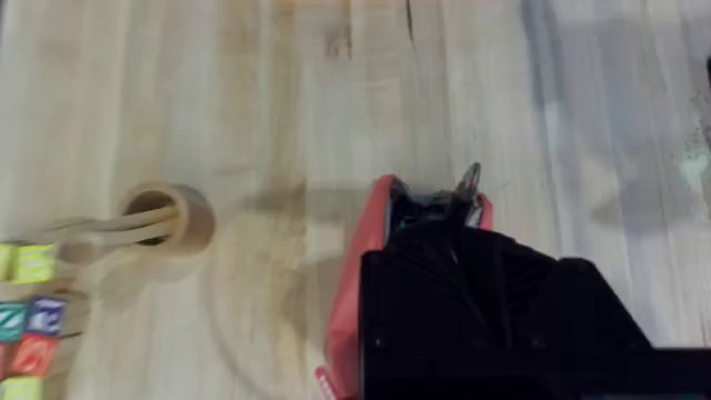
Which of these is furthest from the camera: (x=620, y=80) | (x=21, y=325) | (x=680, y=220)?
(x=620, y=80)

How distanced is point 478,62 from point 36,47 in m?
0.44

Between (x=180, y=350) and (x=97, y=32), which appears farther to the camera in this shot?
(x=97, y=32)

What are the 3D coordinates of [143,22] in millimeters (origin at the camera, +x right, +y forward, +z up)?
(-211, 410, 184)

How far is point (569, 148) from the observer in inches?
14.61

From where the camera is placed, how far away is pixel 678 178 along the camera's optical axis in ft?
1.19

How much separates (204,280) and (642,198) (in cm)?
39.8

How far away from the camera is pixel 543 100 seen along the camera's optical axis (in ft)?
1.25

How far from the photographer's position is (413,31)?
0.40 meters

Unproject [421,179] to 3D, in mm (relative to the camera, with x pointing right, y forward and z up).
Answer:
(63, 371, 23)

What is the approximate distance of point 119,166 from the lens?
38.3 centimetres

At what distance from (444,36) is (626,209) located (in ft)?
0.76

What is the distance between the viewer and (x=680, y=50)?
1.258ft

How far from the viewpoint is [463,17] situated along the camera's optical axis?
39.7cm

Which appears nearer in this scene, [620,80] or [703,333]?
[703,333]

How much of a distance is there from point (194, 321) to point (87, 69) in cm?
27.3

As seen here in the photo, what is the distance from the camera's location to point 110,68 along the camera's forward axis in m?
0.40
